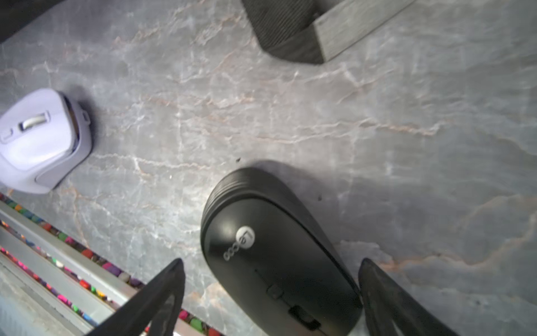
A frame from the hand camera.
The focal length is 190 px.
How far must the end effector travel sideways and vertically to aim directly at the white mouse near <45, 135> (metres)?
The offset is 0.172m to the left and 0.043m up.
The black mouse near <275, 263>: offset from the fingertips, in the hand frame (metres)?
Approximately 0.003m to the right, 0.011m up and 0.003m back.
tcp to the white mouse near <45, 135> along the approach axis, how far
Use metres.
0.074m in the pointing direction.
